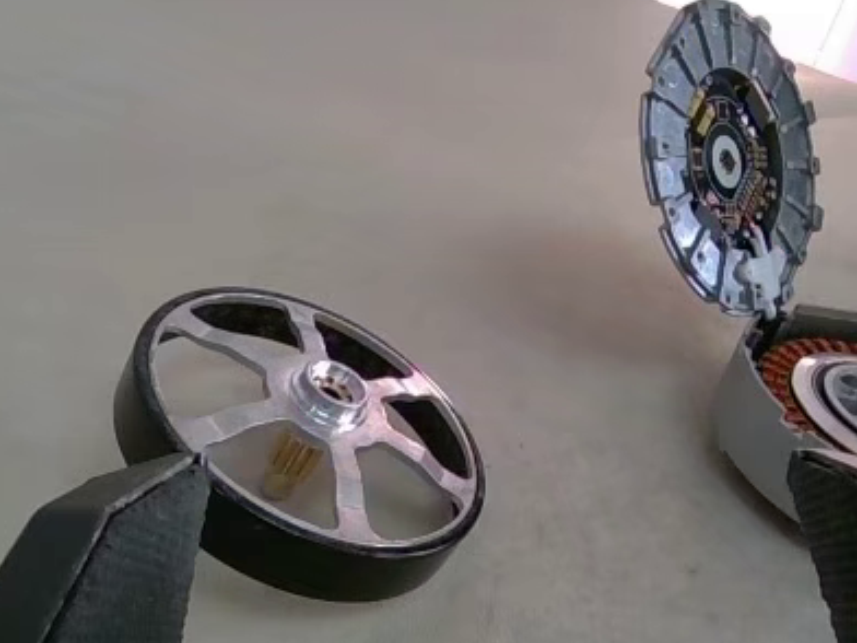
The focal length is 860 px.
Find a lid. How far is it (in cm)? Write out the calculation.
Location: (726, 141)
Opposite edges: (719, 2), (742, 314)
Apparent size = √((742 - 719)² + (314 - 2)²) = 313 px
Real size ≈ 8.9 cm
Depth = focal length × real size / apparent size = 860 × 8.9 / 313 = 24.5 cm
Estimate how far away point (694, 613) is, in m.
0.20
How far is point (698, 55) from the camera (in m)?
0.24
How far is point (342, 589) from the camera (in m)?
0.16
